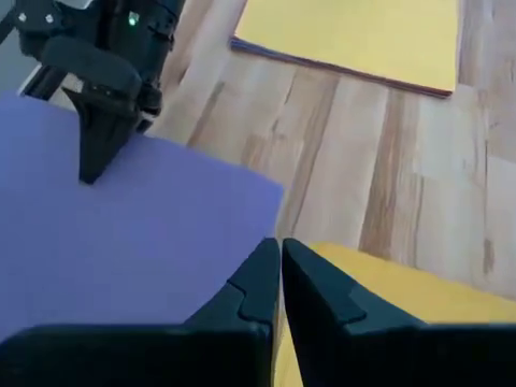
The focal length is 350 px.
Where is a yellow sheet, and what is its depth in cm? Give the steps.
Location: (383, 38)
Opposite edges: (262, 46), (456, 46)
Apparent span = 456 - 262 = 194 px
Physical span ≈ 28.4 cm
Depth = focal length × physical span / apparent span = 350 × 28.4 / 194 = 51.2 cm
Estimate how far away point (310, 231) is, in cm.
37.4
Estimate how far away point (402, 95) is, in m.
0.461
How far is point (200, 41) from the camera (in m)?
0.482
